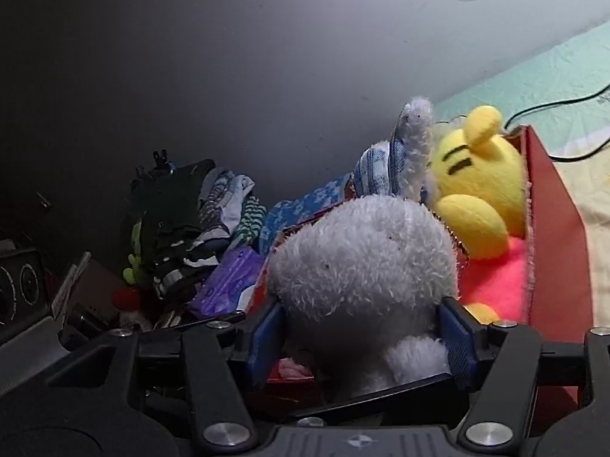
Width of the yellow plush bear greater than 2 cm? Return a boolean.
true

